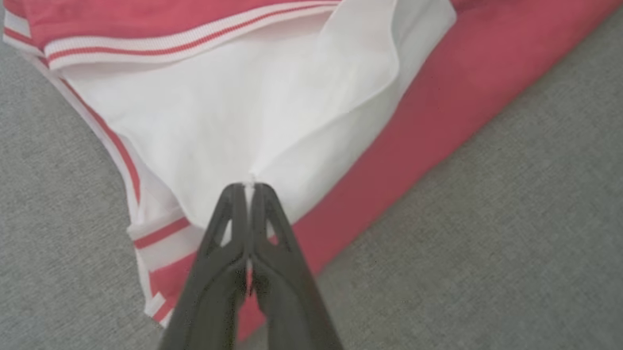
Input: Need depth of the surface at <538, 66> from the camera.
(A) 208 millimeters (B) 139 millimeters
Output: (A)
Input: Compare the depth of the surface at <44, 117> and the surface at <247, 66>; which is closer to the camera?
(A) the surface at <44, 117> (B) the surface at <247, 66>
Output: (B)
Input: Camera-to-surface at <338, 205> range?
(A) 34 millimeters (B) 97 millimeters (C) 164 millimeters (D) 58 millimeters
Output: (C)
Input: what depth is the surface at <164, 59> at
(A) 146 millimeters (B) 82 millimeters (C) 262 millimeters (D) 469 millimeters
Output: (A)
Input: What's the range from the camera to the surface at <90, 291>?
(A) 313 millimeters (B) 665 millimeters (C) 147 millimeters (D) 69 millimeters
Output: (C)
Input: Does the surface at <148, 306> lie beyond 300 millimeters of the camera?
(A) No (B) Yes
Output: (A)
